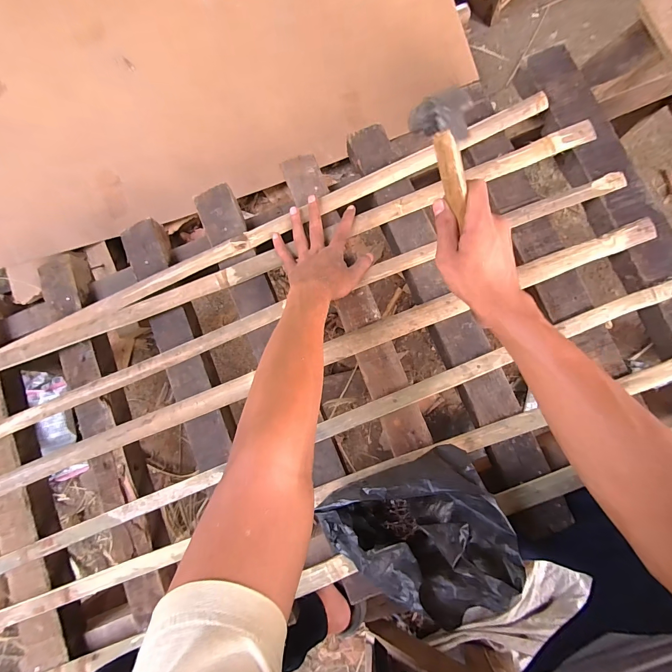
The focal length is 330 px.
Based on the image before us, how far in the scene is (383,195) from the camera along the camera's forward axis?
523 millimetres

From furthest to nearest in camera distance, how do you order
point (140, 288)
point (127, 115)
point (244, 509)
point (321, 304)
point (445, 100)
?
point (127, 115) → point (140, 288) → point (321, 304) → point (445, 100) → point (244, 509)

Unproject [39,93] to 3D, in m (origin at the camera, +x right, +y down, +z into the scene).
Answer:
(-0.675, -0.547, 0.771)

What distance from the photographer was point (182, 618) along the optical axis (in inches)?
6.40

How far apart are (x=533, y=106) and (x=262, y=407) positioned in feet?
1.898

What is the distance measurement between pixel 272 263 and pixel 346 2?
0.772 m

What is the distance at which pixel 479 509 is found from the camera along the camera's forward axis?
14.52 inches

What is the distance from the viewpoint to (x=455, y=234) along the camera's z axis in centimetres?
35.1

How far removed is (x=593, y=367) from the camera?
0.978ft

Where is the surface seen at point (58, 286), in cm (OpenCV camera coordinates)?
(-47.0, -8.0, 55.3)

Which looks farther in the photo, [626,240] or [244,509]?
[626,240]

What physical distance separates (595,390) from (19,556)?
2.512ft

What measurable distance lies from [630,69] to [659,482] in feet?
1.904

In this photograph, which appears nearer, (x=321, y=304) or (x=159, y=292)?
(x=321, y=304)

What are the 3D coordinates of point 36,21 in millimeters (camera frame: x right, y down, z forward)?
(-660, -684, 756)

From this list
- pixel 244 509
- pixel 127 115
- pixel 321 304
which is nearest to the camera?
pixel 244 509

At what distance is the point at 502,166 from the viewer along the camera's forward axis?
505 mm

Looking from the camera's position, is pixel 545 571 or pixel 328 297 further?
pixel 545 571

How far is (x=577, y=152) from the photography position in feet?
1.653

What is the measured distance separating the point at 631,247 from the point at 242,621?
612 millimetres

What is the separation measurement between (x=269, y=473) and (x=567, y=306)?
46.2cm

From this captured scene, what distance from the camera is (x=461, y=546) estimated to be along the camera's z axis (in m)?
0.338

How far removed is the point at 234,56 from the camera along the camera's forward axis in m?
0.848
